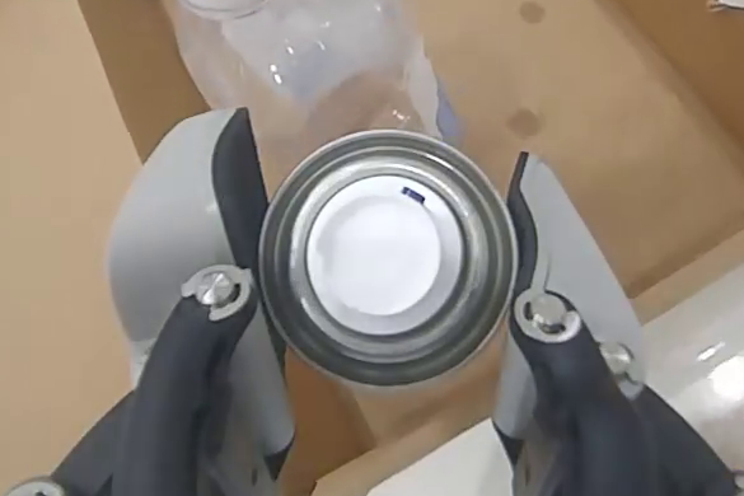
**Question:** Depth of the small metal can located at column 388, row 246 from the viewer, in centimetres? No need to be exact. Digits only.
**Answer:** 11

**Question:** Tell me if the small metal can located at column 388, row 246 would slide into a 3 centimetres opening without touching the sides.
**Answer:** No.

